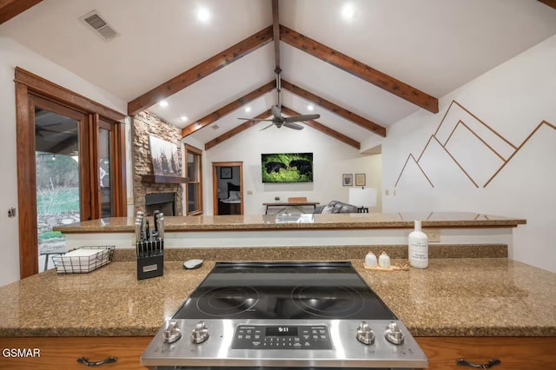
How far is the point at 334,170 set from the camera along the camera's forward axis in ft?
23.4

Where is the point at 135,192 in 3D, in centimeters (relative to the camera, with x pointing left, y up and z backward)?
(225, -12, -371)

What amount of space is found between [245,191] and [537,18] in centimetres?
633

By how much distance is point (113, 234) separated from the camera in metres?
1.38

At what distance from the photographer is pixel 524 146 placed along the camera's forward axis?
7.32 feet

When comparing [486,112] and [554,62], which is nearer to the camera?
[554,62]

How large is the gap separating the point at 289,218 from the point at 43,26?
269cm

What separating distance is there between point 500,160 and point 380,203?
15.4 feet

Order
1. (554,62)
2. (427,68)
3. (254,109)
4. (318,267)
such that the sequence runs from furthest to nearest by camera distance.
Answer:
(254,109), (427,68), (554,62), (318,267)

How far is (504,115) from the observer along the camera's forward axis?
242 cm

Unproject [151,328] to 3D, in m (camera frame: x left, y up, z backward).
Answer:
(0.40, -0.45, -0.74)

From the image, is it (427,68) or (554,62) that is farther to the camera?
(427,68)

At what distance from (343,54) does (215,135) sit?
15.0 feet

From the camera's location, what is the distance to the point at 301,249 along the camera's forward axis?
134 cm

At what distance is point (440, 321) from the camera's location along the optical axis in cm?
73

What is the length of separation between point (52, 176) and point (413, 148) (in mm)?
5137

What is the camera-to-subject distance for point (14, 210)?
2.01m

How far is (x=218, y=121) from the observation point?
601cm

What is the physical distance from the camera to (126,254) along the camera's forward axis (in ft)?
4.49

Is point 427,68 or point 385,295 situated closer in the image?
point 385,295

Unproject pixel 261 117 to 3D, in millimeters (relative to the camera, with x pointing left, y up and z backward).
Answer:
(473, 1981, -6945)

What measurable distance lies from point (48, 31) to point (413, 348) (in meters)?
3.35

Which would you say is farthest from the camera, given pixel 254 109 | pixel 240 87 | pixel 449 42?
pixel 254 109
